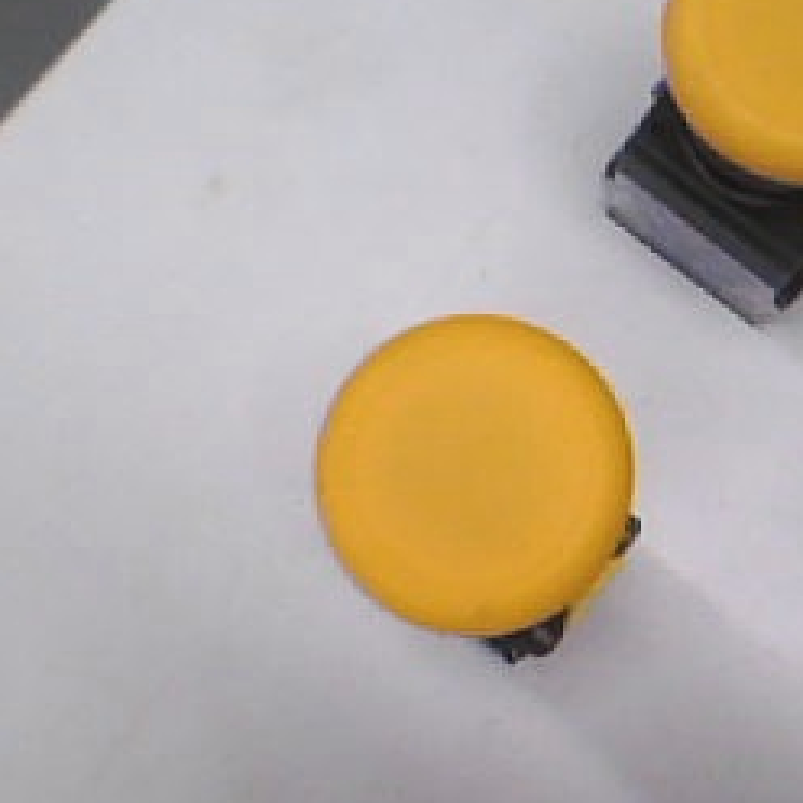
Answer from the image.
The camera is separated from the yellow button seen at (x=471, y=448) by 7.3 in.
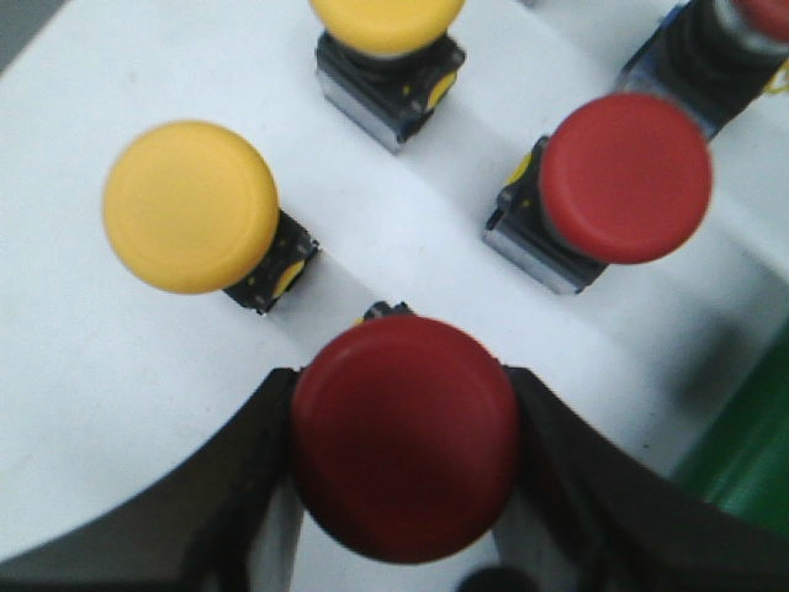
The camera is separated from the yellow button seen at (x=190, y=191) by 5.2 in.
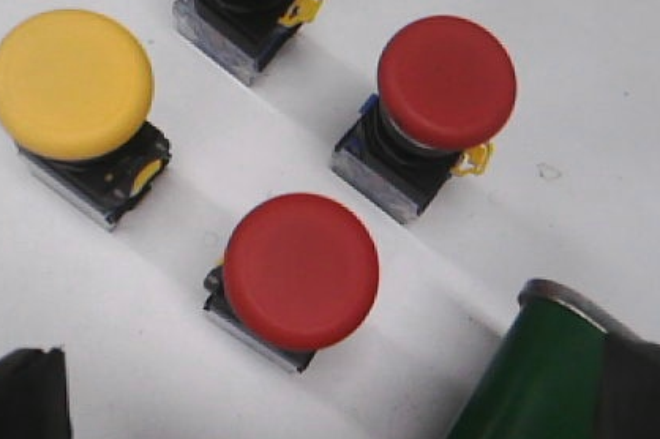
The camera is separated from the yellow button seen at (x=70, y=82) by 7.4 in.
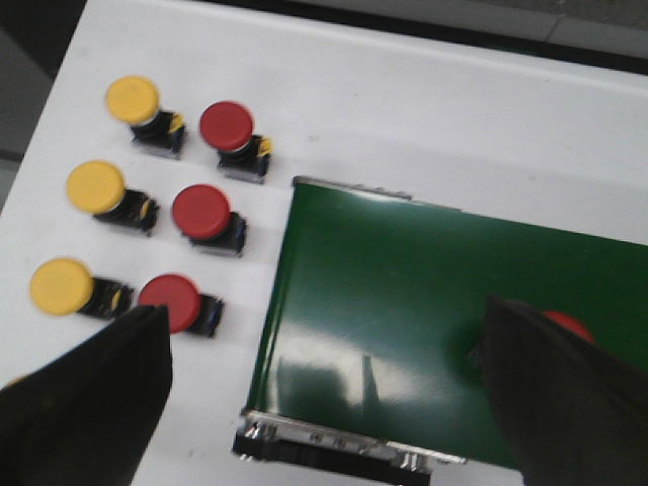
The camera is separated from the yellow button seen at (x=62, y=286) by 12.1 in.
